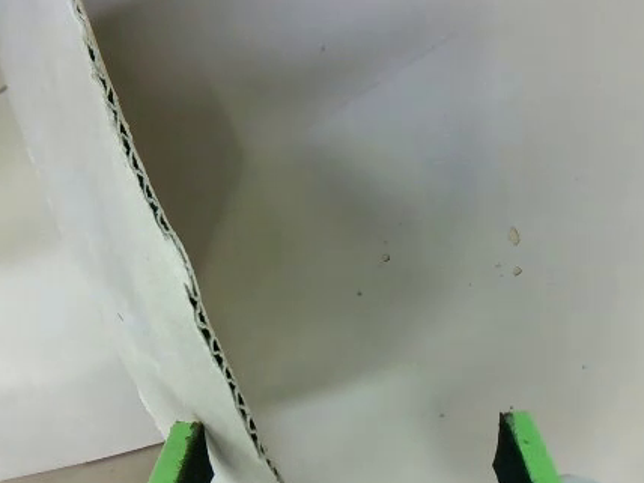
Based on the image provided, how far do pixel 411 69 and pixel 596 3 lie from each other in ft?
0.410

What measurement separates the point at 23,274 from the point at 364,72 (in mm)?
237

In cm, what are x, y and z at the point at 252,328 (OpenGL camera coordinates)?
(-4.1, -5.1, -31.7)

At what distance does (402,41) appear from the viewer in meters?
0.282

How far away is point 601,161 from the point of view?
297 mm

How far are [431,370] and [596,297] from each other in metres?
0.117

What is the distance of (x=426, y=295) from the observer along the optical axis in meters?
0.314

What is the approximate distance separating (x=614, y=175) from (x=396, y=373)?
183mm

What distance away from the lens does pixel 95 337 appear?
0.315 meters

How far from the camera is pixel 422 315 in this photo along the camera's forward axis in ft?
1.038

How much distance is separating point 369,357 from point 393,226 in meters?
0.081

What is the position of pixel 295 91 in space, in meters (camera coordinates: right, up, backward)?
(-0.014, 0.081, -0.287)

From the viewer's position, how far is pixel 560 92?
0.288 m

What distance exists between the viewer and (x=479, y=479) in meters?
0.345

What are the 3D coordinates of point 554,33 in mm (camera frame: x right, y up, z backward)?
(133, 122, -281)

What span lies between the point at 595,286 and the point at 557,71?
0.135 m

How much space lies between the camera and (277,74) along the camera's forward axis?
28.5 centimetres

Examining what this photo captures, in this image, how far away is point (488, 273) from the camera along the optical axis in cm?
31.1
